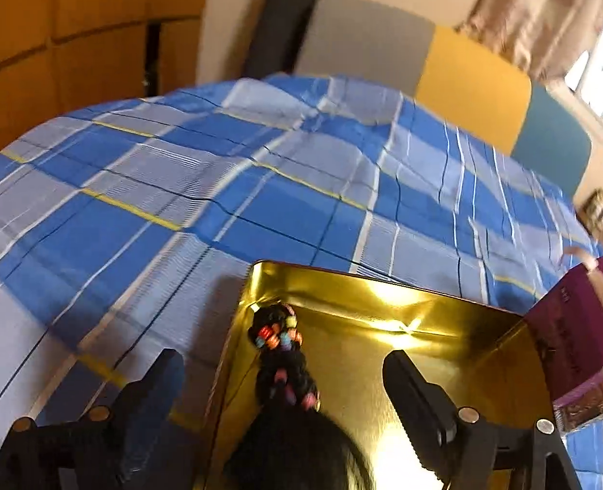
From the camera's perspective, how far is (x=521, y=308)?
329 mm

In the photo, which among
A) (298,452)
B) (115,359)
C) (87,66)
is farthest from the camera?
(87,66)

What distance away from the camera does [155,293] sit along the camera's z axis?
225mm

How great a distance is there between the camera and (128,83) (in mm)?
752

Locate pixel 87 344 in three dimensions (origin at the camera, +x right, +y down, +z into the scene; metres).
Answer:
(-0.163, 0.073, 0.175)

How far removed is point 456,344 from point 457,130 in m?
0.632

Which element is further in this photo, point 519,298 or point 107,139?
point 107,139

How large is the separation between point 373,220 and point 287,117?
0.304 metres

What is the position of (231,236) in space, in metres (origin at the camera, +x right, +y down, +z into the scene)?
(-0.070, -0.009, 0.292)

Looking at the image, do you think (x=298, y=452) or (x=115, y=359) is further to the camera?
(x=115, y=359)

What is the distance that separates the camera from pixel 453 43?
0.683 m

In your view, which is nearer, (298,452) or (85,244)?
(298,452)

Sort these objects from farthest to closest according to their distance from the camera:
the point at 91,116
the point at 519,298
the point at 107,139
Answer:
the point at 91,116, the point at 107,139, the point at 519,298

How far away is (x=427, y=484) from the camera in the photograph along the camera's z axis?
0.509ft

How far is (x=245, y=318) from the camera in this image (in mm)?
207

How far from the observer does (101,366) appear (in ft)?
0.550

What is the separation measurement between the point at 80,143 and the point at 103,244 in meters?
0.266

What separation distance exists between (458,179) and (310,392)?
54.5 centimetres

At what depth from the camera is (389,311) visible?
0.801ft

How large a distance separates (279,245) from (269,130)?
27.7 centimetres

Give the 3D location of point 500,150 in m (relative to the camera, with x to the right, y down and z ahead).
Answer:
(0.663, -0.326, 0.792)

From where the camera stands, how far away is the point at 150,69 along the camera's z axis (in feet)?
2.705

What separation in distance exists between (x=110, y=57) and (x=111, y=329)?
85.7cm
